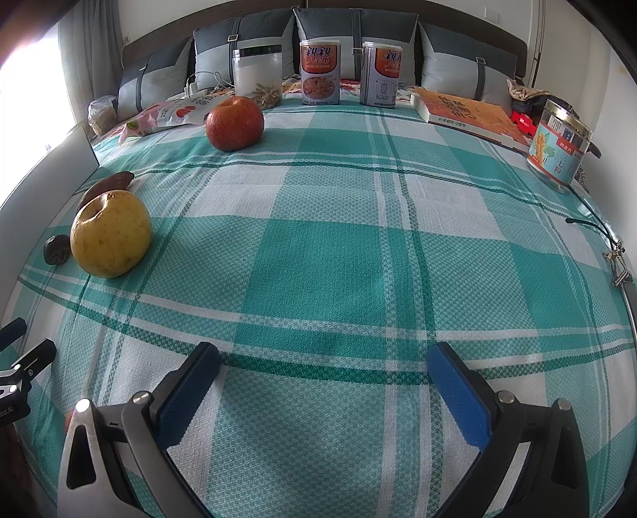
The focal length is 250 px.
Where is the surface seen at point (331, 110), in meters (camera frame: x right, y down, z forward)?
(0.013, -0.247, 0.312)

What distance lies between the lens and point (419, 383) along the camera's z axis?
0.100 meters

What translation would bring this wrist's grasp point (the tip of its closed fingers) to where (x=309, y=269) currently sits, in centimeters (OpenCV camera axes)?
(-0.8, -3.9, 0.9)

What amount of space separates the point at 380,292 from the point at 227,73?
4.177 ft

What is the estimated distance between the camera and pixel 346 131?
0.259 meters

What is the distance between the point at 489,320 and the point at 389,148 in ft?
0.654

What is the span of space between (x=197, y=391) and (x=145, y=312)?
0.072 m

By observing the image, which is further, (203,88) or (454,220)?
(203,88)

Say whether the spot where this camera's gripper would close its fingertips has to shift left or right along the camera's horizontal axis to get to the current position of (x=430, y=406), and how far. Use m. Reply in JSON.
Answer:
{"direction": "right", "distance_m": 0.048}

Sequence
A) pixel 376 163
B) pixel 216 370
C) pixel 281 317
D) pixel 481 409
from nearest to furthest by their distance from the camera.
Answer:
pixel 481 409 → pixel 216 370 → pixel 281 317 → pixel 376 163

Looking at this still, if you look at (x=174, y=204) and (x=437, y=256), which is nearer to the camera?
(x=437, y=256)

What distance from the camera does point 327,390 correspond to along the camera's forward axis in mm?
100

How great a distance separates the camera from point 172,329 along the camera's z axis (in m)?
0.115

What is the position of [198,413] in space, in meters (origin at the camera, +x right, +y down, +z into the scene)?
(-0.058, 0.064, 0.090)

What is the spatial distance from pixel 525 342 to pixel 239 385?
16.0cm

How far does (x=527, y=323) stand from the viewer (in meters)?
0.112

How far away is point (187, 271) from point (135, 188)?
0.562ft

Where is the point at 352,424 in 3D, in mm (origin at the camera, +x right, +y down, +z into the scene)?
(13, 64, 90)

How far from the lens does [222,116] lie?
0.198 meters

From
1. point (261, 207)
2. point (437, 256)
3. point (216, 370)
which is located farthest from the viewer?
point (261, 207)

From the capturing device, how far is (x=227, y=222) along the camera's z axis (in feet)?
0.528

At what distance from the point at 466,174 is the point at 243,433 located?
11.06 inches

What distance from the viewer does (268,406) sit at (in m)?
0.095

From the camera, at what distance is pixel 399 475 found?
0.074 metres

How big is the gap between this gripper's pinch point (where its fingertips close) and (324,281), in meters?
0.033

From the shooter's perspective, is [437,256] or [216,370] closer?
[216,370]

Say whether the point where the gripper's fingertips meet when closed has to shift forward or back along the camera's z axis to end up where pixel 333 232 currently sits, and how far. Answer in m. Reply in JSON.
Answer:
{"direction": "forward", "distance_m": 0.026}
